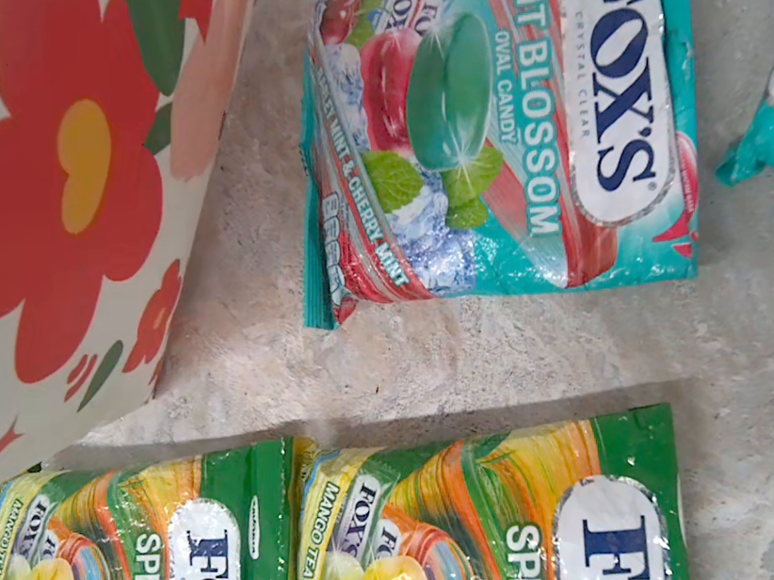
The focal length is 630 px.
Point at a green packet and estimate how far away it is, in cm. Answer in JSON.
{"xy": [140, 562], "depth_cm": 26.6}
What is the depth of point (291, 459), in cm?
24.0
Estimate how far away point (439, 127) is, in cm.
21.9
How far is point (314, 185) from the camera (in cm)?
24.6
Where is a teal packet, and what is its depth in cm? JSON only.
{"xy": [498, 91], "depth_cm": 21.4}
